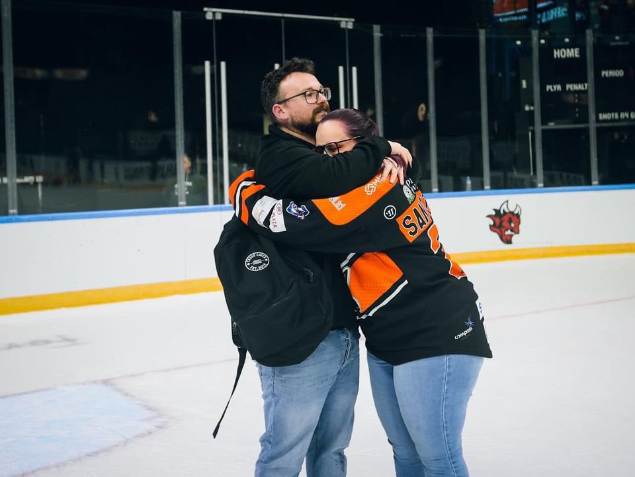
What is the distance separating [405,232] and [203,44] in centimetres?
577

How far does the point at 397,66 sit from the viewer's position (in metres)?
8.24

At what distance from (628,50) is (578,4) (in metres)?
1.84

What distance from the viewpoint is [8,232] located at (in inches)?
229

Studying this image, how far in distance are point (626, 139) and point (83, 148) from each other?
566 cm

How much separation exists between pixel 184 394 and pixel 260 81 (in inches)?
176

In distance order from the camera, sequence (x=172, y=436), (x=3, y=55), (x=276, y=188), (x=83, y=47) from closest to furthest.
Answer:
(x=276, y=188), (x=172, y=436), (x=3, y=55), (x=83, y=47)

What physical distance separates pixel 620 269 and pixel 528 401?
443 cm

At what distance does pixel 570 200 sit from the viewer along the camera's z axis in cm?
845

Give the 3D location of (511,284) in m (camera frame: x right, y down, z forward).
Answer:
(1.51, 0.36, 6.49)

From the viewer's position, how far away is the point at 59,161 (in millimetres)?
6815

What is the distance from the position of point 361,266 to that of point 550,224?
719 centimetres

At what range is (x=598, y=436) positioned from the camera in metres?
2.69

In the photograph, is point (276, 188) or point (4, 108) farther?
point (4, 108)

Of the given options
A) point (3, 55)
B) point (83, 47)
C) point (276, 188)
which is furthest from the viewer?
point (83, 47)

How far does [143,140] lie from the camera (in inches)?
290

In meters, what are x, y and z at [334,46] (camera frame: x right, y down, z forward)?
(0.16, -1.79, 7.82)

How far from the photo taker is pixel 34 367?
4.06 meters

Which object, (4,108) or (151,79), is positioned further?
(151,79)

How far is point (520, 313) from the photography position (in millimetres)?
5122

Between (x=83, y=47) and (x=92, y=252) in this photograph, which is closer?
(x=92, y=252)

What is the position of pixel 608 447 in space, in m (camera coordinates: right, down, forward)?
(0.90, 0.65, 2.59)

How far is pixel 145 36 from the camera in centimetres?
682
